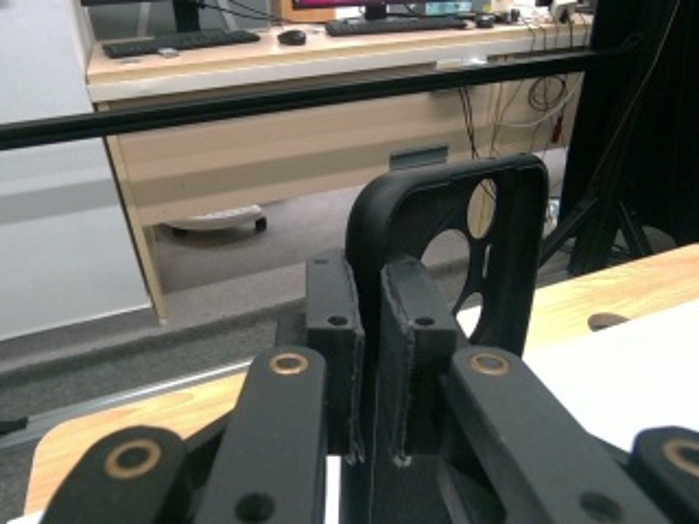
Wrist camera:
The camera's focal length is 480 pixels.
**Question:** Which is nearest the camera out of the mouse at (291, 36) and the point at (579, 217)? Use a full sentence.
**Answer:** When the mouse at (291, 36) and the point at (579, 217) are compared by distance to the camera, the closer is the mouse at (291, 36).

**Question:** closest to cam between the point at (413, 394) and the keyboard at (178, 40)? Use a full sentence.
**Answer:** Weighing the point at (413, 394) against the keyboard at (178, 40) for camera distance, the nearer is the point at (413, 394).

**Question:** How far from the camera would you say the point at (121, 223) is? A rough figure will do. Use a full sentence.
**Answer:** The point at (121, 223) appears at a camera distance of 124 centimetres.

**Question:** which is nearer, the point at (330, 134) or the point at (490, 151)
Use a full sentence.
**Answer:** In the depth comparison of the point at (330, 134) and the point at (490, 151), the closer one is the point at (330, 134).

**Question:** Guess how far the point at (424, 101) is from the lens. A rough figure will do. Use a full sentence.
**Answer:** The distance from the camera to the point at (424, 101) is 146 centimetres.

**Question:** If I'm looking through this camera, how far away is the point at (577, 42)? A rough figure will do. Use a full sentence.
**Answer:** From the lens, the point at (577, 42) is about 155 centimetres away.

